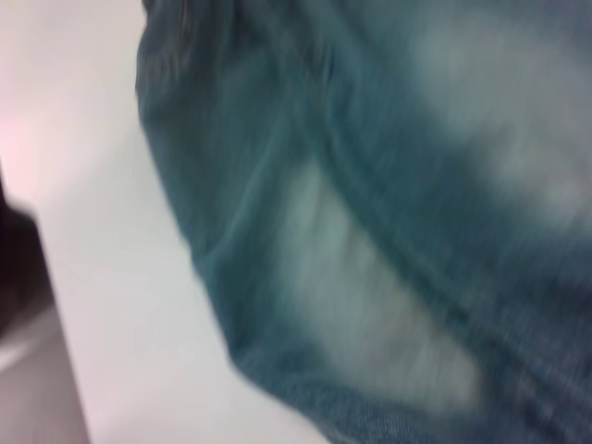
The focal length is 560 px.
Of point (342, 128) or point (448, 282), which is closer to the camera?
point (448, 282)

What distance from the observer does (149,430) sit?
323mm

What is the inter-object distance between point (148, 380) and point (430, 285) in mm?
179

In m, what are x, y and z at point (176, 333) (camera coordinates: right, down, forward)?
(-0.078, 0.068, 0.347)

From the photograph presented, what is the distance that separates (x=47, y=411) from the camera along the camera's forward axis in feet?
2.646

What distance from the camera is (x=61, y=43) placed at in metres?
0.587

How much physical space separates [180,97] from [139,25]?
0.514ft

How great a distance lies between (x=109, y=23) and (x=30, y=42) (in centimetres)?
12.1

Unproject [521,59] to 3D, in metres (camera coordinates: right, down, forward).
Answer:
(0.127, -0.095, 0.328)

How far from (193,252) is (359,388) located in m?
0.138

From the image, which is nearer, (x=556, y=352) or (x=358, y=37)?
(x=556, y=352)

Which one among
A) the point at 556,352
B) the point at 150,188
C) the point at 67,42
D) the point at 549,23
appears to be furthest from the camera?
the point at 67,42

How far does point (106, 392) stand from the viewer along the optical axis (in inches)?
13.76

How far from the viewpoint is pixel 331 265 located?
1.034 feet

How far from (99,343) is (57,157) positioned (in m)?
0.200

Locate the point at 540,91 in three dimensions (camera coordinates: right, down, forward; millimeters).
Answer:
(132, -73, 314)

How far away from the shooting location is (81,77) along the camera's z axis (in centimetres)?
53.8

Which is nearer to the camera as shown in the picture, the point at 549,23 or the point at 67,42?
the point at 549,23

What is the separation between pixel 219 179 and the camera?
38.3cm

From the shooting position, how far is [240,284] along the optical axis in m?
0.329

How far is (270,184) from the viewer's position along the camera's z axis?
35.8 cm

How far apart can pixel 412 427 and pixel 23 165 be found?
0.422 meters

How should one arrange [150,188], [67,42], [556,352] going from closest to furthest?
[556,352] < [150,188] < [67,42]
